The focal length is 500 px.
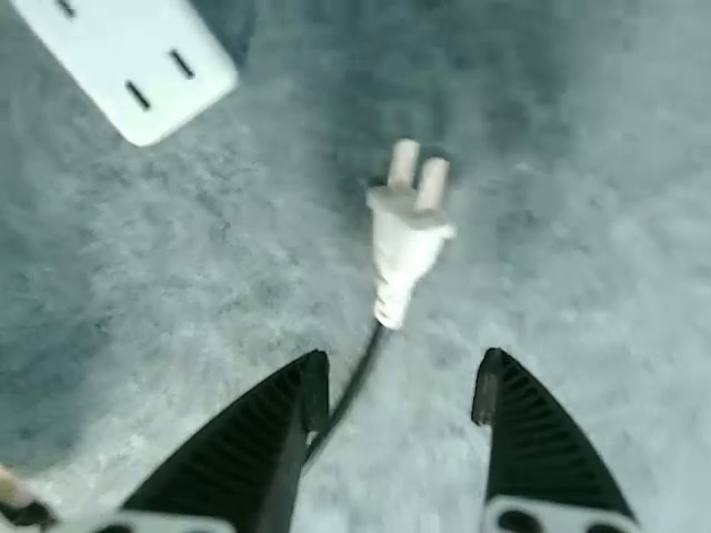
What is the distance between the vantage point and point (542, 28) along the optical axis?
0.430ft

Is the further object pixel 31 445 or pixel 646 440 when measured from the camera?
pixel 646 440

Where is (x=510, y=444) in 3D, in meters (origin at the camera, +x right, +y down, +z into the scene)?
(0.026, 0.033, 0.093)

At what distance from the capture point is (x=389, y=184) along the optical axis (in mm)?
144

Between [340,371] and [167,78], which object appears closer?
[167,78]

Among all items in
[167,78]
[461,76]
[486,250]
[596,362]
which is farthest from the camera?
[596,362]

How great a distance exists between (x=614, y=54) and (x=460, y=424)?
0.127m

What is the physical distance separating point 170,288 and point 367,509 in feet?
0.370

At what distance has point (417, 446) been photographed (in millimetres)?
183

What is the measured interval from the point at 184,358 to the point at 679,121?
6.50 inches

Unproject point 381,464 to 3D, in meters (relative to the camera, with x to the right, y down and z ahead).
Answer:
(0.004, 0.073, 0.185)

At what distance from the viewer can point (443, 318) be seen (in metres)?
0.163

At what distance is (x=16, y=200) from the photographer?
13.9cm

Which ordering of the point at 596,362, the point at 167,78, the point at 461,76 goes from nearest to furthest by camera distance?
the point at 167,78 → the point at 461,76 → the point at 596,362

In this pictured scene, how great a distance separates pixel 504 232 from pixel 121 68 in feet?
0.360

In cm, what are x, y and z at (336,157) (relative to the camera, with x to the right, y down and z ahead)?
(-0.9, -3.1, 14.0)

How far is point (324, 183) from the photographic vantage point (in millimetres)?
143

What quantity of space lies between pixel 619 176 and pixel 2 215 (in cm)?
17.7

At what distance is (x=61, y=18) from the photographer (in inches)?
4.16

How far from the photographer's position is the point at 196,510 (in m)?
0.079

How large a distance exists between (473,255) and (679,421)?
0.111 metres

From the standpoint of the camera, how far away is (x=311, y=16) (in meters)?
0.127

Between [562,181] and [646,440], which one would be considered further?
[646,440]
